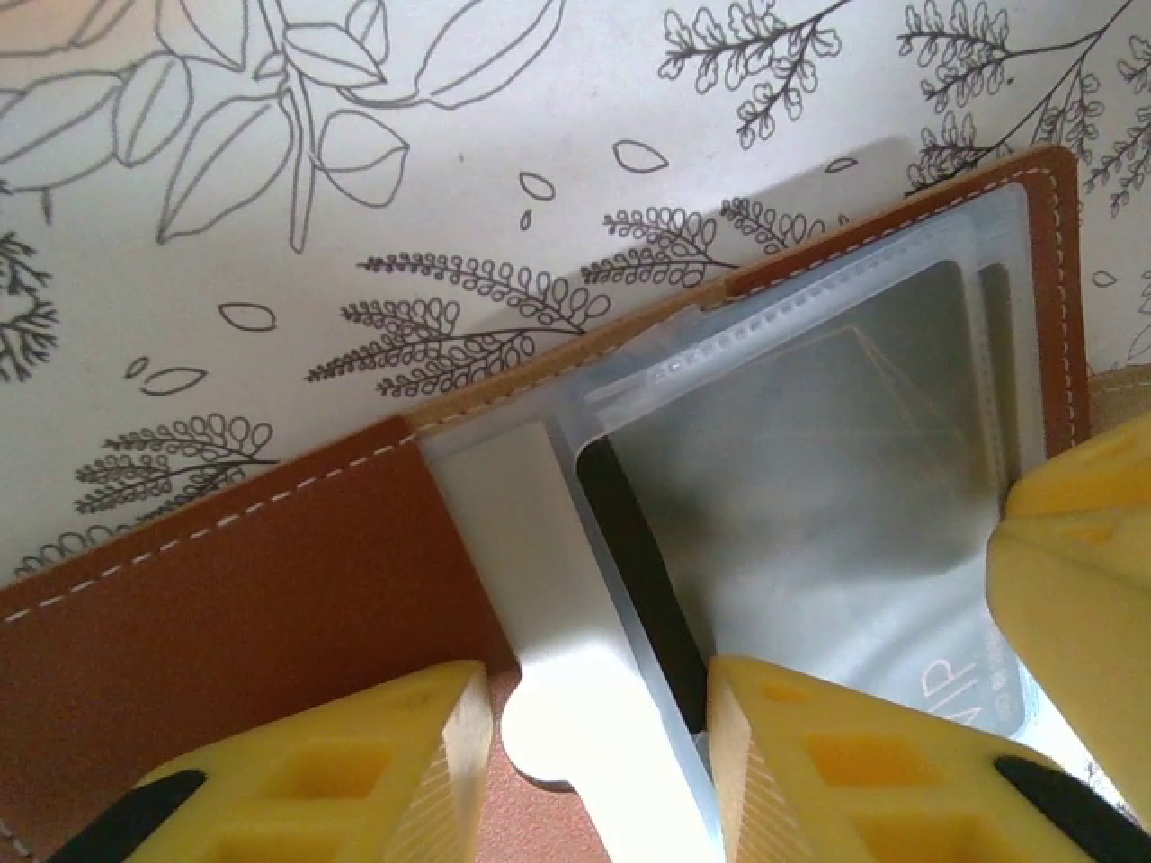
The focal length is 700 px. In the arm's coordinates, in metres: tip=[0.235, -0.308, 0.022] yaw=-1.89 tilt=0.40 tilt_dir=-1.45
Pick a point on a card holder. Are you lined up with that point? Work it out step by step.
Card holder: at (236, 596)
Where the gripper would land: (593, 685)
Offset right in the image ≈ -0.040 m
Offset up in the image ≈ 0.020 m
Image right, in the arm's axes = (cos(yaw), sin(yaw)) = (cos(-1.89), sin(-1.89)) = (-0.314, -0.949)
Image up, in the arm's axes = (-sin(yaw), cos(yaw)) = (0.949, -0.314)
Move = offset right · image right + offset up · image up = -0.040 · (-0.314, -0.949) + 0.020 · (0.949, -0.314) = (0.032, 0.032) m
Target = tip + move = (0.235, -0.308) + (0.032, 0.032) = (0.267, -0.276) m
Distance to move = √(0.032² + 0.032²) = 0.045 m
Lined up (within 0.02 m)? 0.045 ≥ 0.02, so no
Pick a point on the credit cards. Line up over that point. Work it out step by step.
Credit cards: at (810, 488)
Where the gripper would land: (593, 685)
Offset right in the image ≈ 0.031 m
Offset up in the image ≈ 0.024 m
Image right, in the arm's axes = (cos(yaw), sin(yaw)) = (cos(-1.89), sin(-1.89)) = (-0.314, -0.949)
Image up, in the arm's axes = (-sin(yaw), cos(yaw)) = (0.949, -0.314)
Move = offset right · image right + offset up · image up = 0.031 · (-0.314, -0.949) + 0.024 · (0.949, -0.314) = (0.013, -0.037) m
Target = tip + move = (0.235, -0.308) + (0.013, -0.037) = (0.248, -0.345) m
Distance to move = √(0.013² + (-0.037)²) = 0.039 m
Already lined up (within 0.02 m)? 0.039 ≥ 0.02, so no
